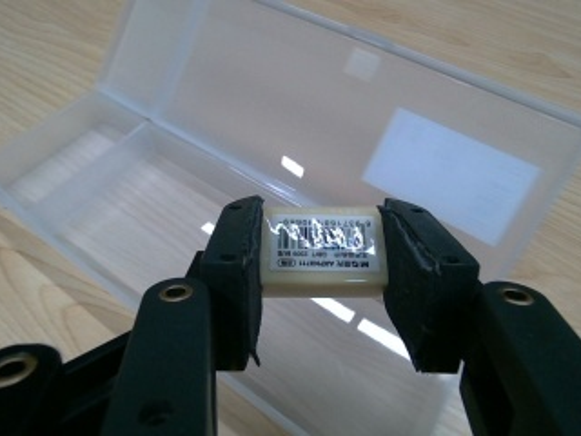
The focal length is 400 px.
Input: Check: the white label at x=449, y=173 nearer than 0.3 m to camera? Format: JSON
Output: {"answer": true}
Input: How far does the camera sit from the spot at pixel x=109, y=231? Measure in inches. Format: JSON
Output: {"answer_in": 7.1}
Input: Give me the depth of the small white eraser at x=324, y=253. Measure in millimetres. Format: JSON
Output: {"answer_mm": 95}
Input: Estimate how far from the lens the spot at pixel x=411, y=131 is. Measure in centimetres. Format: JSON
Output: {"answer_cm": 15.0}
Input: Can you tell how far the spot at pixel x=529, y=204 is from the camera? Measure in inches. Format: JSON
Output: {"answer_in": 5.4}
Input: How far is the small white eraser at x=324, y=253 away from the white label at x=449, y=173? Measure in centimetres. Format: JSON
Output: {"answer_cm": 7.6}
